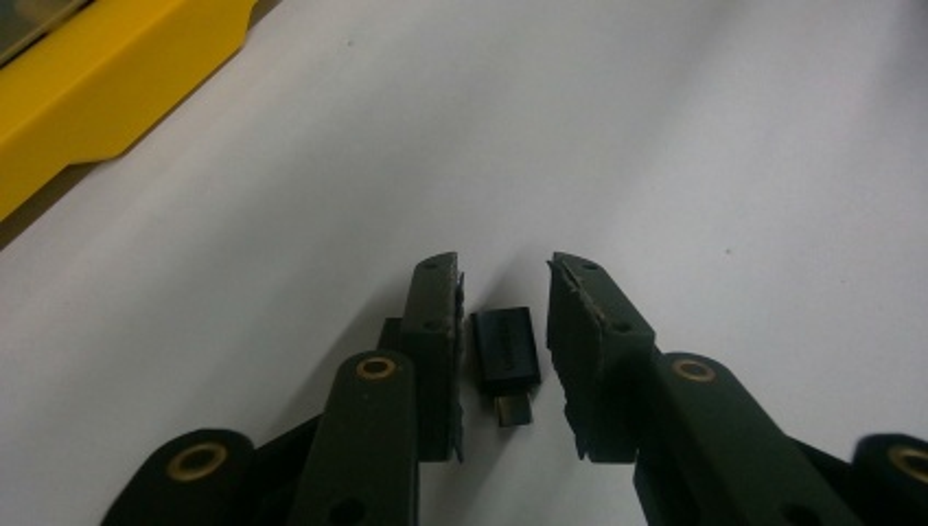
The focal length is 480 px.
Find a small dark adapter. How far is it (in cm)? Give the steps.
Position in the image: (504, 336)
Opposite edges: (500, 309), (515, 424)
Apparent size = √((515 - 500)² + (424 - 309)²) = 116 px
Actual size ≈ 2.7 cm
Depth = focal length · actual size / apparent size = 480 · 2.7 / 116 = 11.2 cm
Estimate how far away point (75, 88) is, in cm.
10.8
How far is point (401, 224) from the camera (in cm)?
12.9
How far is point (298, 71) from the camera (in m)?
0.14
